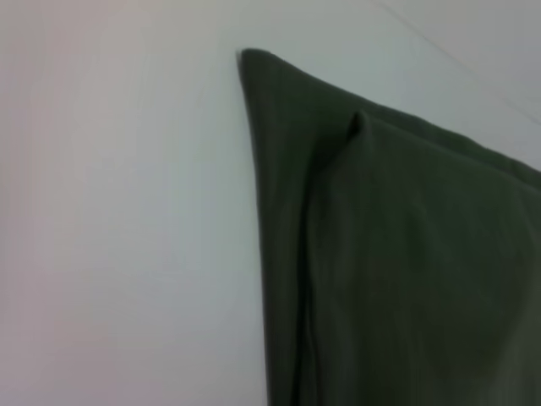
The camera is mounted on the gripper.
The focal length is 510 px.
i need the depth for the surface at (390, 37)
(in inches)
Answer: The camera is 14.7 inches from the surface at (390, 37).
i need the depth for the surface at (467, 97)
(in inches)
Answer: The camera is 16.3 inches from the surface at (467, 97).
i need the depth for the surface at (128, 78)
(in inches)
Answer: The camera is 8.6 inches from the surface at (128, 78).
